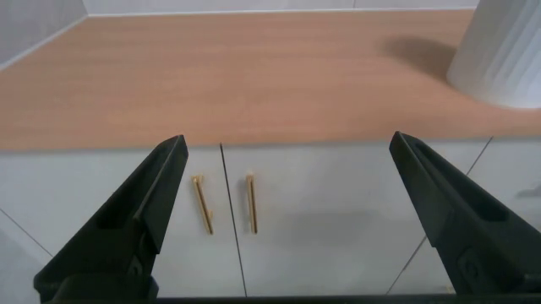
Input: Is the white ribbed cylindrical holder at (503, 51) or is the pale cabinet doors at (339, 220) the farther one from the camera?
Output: The pale cabinet doors.
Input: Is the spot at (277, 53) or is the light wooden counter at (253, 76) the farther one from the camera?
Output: The spot at (277, 53).
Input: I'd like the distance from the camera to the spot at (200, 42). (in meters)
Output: Approx. 0.615 meters.
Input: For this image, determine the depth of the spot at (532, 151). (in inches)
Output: Approx. 16.7 inches.
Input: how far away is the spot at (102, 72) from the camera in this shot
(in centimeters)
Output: Approx. 49.7 centimeters.
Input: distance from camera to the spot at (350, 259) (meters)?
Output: Approx. 0.664 meters.
